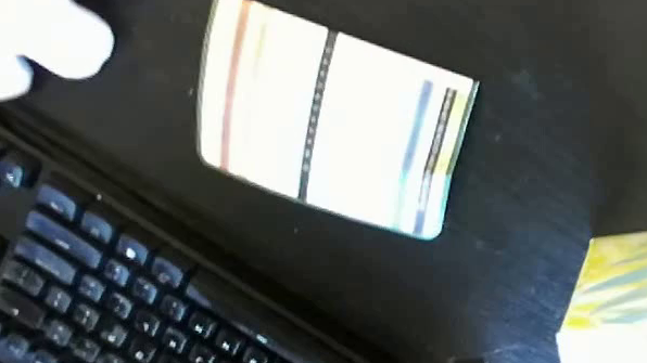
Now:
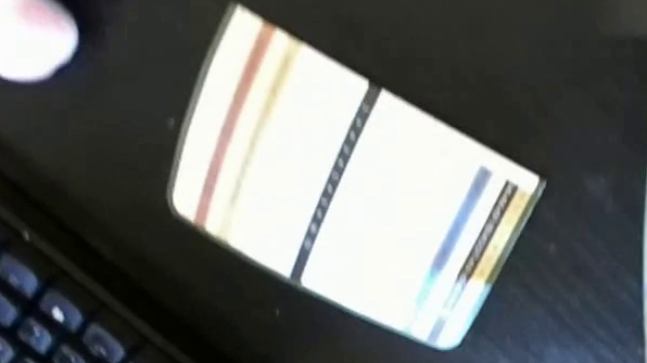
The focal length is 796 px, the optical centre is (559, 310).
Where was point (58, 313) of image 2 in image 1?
[130, 253]
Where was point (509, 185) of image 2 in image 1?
[449, 91]
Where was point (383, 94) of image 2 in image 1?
[340, 36]
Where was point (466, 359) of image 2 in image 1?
[448, 244]
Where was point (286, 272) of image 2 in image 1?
[294, 194]
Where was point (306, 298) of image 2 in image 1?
[315, 214]
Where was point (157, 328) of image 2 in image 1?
[206, 256]
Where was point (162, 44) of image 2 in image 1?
[173, 30]
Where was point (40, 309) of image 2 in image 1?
[117, 251]
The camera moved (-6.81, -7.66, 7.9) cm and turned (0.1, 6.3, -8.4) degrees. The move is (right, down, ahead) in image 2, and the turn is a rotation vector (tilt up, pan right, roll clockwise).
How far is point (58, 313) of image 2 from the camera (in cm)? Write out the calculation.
In image 1: (130, 253)
Lens distortion: small
Without the rotation = (130, 253) rotated by (-0.1, -6.3, 8.4) degrees = (24, 178)
Parallax in y = 178 − 313 = -135 px
Pixels from centre = 178 − 310 = -132 px
Depth = (focal length × move down − pixels from centre × move ahead) ÷ parallax = (796 × (-7.66) − (-132) × 7.9) ÷ (-135) = (-6097.36 − (-1042.8)) ÷ (-135) = -5054.56 ÷ (-135) = 37.4 cm
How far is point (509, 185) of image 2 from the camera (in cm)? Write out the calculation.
In image 1: (449, 91)
Lens distortion: small
Without the rotation = (449, 91) rotated by (-0.1, -6.3, 8.4) degrees = (393, 68)
Parallax in y = 68 − 185 = -117 px
Pixels from centre = 68 − 310 = -242 px
Depth = (focal length × move down − pixels from centre × move ahead) ÷ parallax = (796 × (-7.66) − (-242) × 7.9) ÷ (-117) = (-6097.36 − (-1911.8)) ÷ (-117) = -4185.56 ÷ (-117) = 35.8 cm
